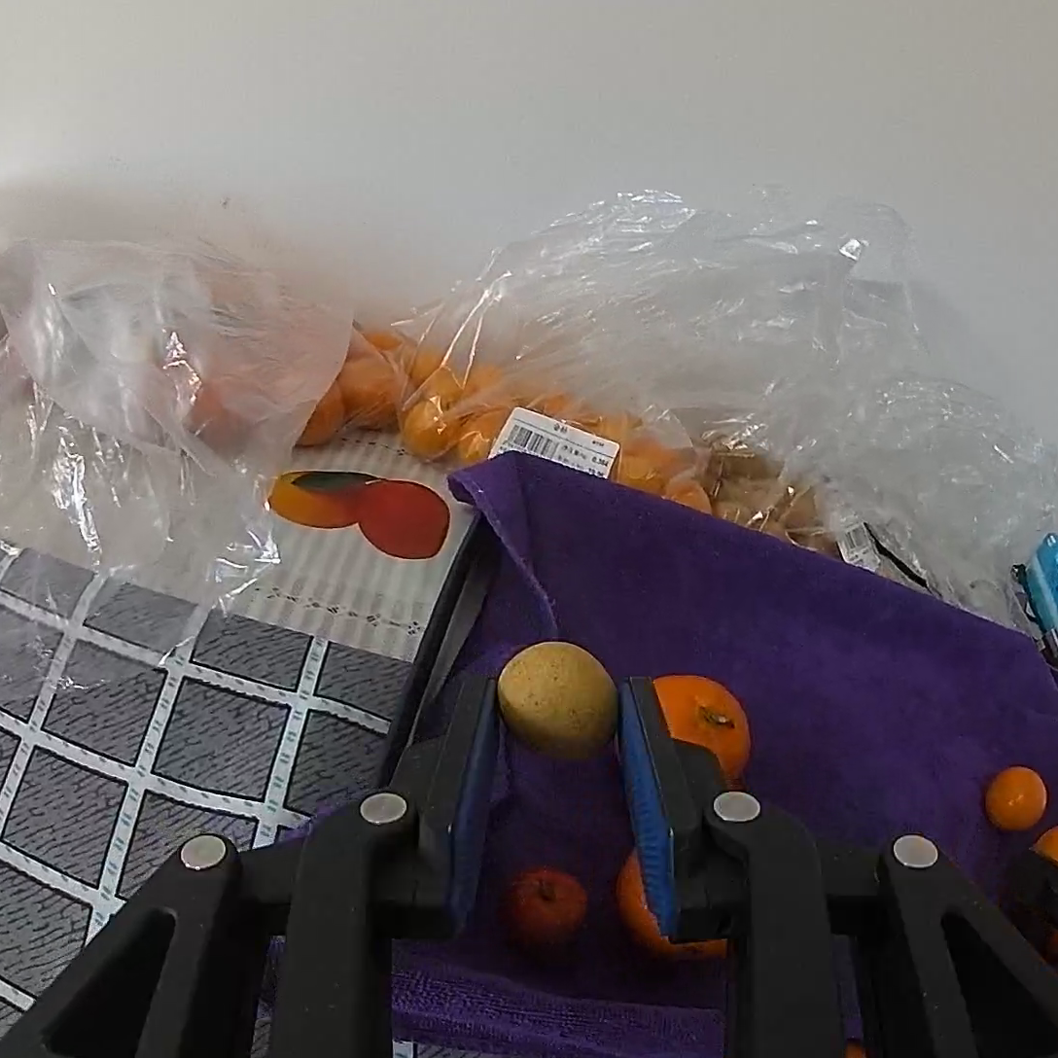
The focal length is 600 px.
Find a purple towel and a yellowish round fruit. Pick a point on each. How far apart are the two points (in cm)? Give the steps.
Purple towel: at (810, 626), depth ≈ 26.7 cm
Yellowish round fruit: at (557, 711), depth ≈ 11.0 cm
Gap in the image plane ≈ 12.1 cm
Depth gap = 26.7 − 11.0 = 15.7 cm
Total distance = √(gap in the image plane² + depth gap²) = √(12.1² + 15.7²) = 19.8 cm
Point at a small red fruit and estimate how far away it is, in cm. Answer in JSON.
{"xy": [545, 910], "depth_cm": 12.5}
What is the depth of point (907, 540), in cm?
30.4
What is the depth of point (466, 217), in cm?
31.5
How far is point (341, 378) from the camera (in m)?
0.29
